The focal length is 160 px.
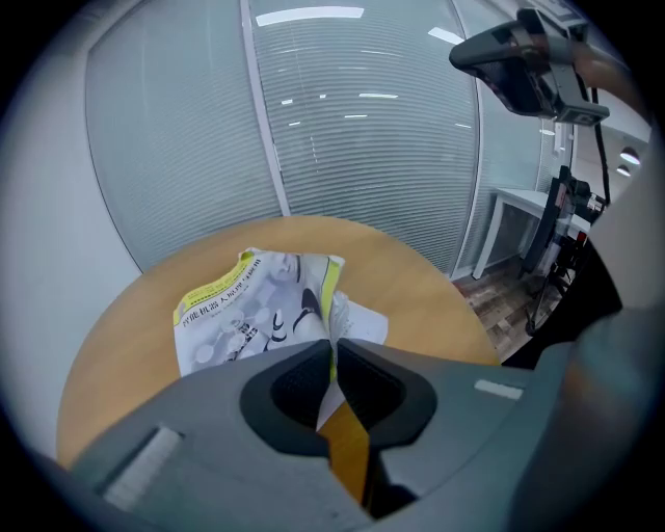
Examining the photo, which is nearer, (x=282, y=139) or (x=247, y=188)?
(x=282, y=139)

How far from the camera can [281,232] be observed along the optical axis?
0.40 m

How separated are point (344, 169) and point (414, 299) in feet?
2.00

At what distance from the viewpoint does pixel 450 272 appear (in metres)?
1.05

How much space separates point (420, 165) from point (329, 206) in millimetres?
486

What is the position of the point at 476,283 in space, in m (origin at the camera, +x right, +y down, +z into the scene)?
(1.158, 0.146, 0.989)

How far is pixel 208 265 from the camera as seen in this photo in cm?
30.2

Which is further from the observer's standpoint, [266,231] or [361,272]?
[266,231]

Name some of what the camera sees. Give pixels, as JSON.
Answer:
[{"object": "white page", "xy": [364, 322]}]

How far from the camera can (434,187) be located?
0.69m

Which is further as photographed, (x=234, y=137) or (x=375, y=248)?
(x=234, y=137)

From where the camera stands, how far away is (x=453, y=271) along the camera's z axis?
996 millimetres

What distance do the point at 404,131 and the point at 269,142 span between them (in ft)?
1.87

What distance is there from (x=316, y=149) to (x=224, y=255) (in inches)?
20.33

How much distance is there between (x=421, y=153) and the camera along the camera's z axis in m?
0.58

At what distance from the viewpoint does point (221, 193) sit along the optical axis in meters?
0.56

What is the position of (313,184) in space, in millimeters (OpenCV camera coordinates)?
(-77, -336, 609)

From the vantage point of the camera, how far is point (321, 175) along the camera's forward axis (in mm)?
593
